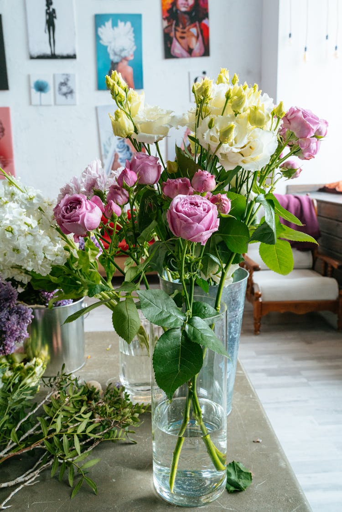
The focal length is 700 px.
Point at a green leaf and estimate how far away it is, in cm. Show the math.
Location: (175, 360)
Endpoints: (168, 397), (180, 330)
Size in the image = sqrt((180 - 168)^2 + (397 - 330)^2) = 68 px
Physical size: about 10.0 cm
Distance from the camera = focal length * physical size / size in the image = 700 * 10.0 / 68 = 102.9 cm
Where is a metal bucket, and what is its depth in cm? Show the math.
Location: (57, 338)
Endpoints: (53, 308), (59, 371)
Size in the image = sqrt((59 - 53)^2 + (371 - 308)^2) = 63 px
Physical size: about 12.7 cm
Distance from the camera = focal length * physical size / size in the image = 700 * 12.7 / 63 = 141.1 cm
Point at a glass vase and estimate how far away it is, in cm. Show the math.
Location: (192, 432)
Endpoints: (183, 506), (217, 316)
Size in the image = sqrt((217 - 183)^2 + (506 - 316)^2) = 193 px
Physical size: about 29.7 cm
Distance from the camera = focal length * physical size / size in the image = 700 * 29.7 / 193 = 107.7 cm
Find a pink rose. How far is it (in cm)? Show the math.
Location: (192, 218)
Endpoints: (169, 207), (217, 229)
Size in the image = sqrt((217 - 169)^2 + (229 - 207)^2) = 53 px
Physical size: about 7.2 cm
Distance from the camera = focal length * physical size / size in the image = 700 * 7.2 / 53 = 95.1 cm
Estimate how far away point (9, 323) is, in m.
1.170
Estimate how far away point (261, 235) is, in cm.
107.0
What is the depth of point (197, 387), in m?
1.104
